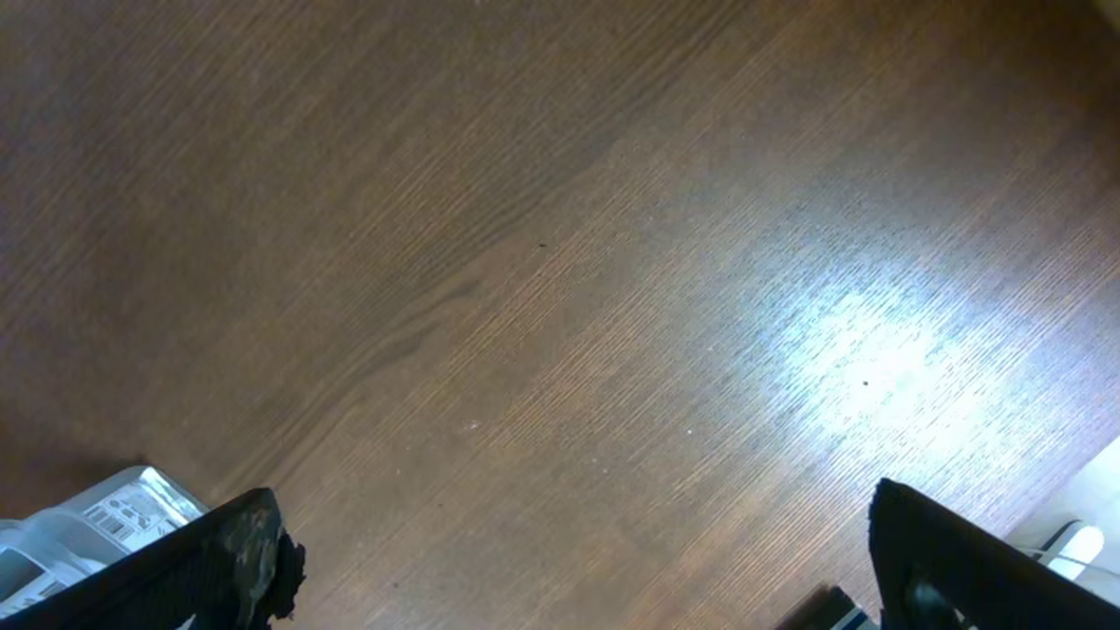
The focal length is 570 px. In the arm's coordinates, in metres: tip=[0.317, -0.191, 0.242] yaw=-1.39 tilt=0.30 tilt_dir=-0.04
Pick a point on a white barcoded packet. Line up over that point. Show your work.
White barcoded packet: pixel (114, 508)
Going straight down, the gripper lands at: (528, 315)
Gap right in the image: about -0.219 m
Gap up in the image: about -0.095 m
Image right, in the arm's axes = (cos(yaw), sin(yaw)) = (cos(-1.39), sin(-1.39)) = (0.180, -0.984)
Image up, in the arm's axes = (-sin(yaw), cos(yaw)) = (0.984, 0.180)
Move = gap right * image right + gap up * image up = -0.219 * (0.180, -0.984) + (-0.095) * (0.984, 0.180) = (-0.133, 0.198) m
Goal = tip + move = (0.317, -0.191) + (-0.133, 0.198) = (0.184, 0.007) m
Length of the move = sqrt((-0.133)^2 + 0.198^2) = 0.239 m
Lined up already (within 0.02 m)? 0.239 >= 0.02, so no
